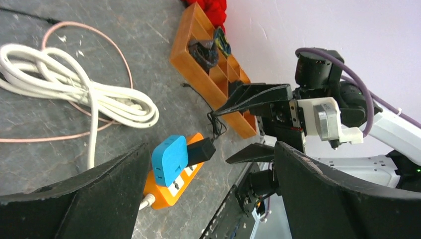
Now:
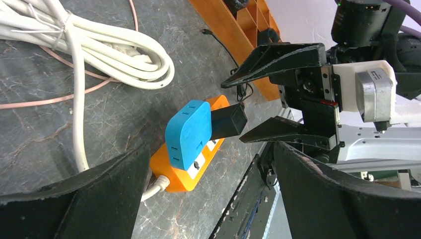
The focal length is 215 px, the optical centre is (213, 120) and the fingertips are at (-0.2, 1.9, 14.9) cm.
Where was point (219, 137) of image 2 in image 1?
[194, 163]
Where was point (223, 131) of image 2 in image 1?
[196, 158]
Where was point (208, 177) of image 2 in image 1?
[188, 200]
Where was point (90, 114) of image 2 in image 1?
[97, 146]
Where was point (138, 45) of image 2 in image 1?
[132, 97]
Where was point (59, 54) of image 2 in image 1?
[80, 106]
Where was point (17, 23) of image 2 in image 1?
[60, 88]
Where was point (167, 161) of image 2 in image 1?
[153, 181]
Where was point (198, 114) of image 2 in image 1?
[176, 144]
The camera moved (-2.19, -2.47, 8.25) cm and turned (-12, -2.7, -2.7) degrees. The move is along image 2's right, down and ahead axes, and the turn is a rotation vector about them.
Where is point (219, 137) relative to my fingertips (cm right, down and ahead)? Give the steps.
In image 1: (194, 163)
Lens distortion: small
Without the rotation = (194, 163) rotated by (12, 2.7, 2.7) degrees = (204, 117)
Parallax in y = 117 - 137 = -20 px
Pixels from centre = 117 - 120 = -3 px
Depth = (focal length * move down - pixels from centre * move ahead) / parallax = (215 * (-2.47) - (-3) * 8.25) / (-20) = (-531.05 - (-24.75)) / (-20) = -506.3 / (-20) = 25.3 cm
Right of the camera = (x - centre x) * depth / focal length = (219 - 213) * 25.3 / 215 = 0.7 cm
Down from the camera = (y - centre y) * depth / focal length = (137 - 120) * 25.3 / 215 = 2.0 cm
Offset = (right, down, depth) - fingertips = (0.7, 2.0, 25.3) - (-0.2, 1.9, 14.9) = (0.9, 0.1, 10.4) cm
If I closed now, would that point be between the fingertips? no
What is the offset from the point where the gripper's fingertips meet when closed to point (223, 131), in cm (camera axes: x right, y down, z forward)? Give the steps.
In image 1: (196, 158)
Lens distortion: small
Without the rotation = (196, 158) rotated by (12, 2.7, 2.7) degrees = (206, 112)
Parallax in y = 112 - 131 = -19 px
Pixels from centre = 112 - 120 = -8 px
Depth = (focal length * move down - pixels from centre * move ahead) / parallax = (215 * (-2.47) - (-8) * 8.25) / (-19) = (-531.05 - (-66)) / (-19) = -465.05 / (-19) = 24.5 cm
Right of the camera = (x - centre x) * depth / focal length = (223 - 213) * 24.5 / 215 = 1.1 cm
Down from the camera = (y - centre y) * depth / focal length = (131 - 120) * 24.5 / 215 = 1.3 cm
Offset = (right, down, depth) - fingertips = (1.1, 1.3, 24.5) - (-0.2, 1.9, 14.9) = (1.3, -0.6, 9.6) cm
If I closed now, would that point be between the fingertips? no
